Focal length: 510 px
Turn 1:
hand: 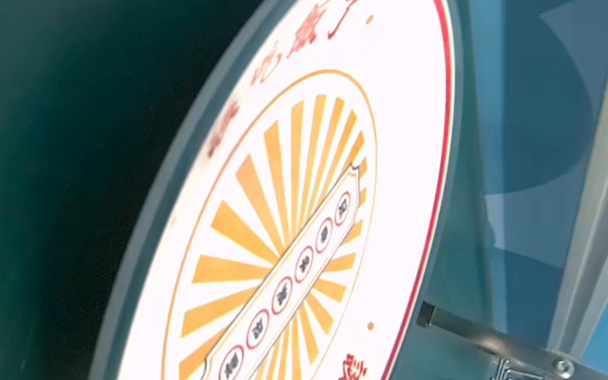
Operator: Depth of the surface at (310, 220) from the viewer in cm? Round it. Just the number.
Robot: 18
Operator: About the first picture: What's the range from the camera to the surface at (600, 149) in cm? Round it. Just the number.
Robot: 28
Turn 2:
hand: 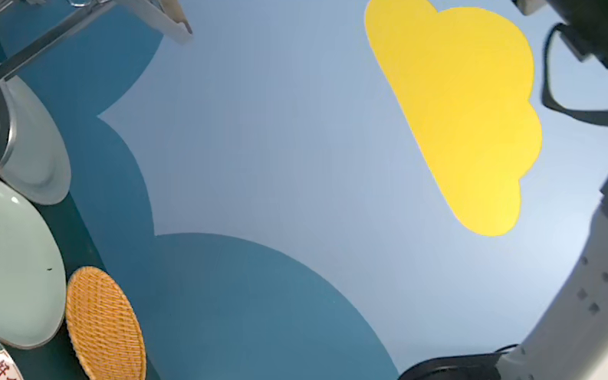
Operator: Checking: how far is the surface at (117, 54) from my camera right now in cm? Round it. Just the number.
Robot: 78
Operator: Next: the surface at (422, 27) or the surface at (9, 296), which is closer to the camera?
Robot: surface at (9, 296)
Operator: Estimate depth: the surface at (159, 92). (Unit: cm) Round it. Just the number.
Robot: 79
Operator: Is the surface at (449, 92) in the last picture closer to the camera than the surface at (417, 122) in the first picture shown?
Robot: no
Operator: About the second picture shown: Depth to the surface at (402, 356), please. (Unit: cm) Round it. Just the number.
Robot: 82
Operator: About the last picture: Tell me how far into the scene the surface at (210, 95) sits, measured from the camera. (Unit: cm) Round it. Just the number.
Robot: 79
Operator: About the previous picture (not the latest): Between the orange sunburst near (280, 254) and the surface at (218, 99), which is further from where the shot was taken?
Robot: orange sunburst near (280, 254)
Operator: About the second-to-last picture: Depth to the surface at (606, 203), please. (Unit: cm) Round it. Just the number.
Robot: 32
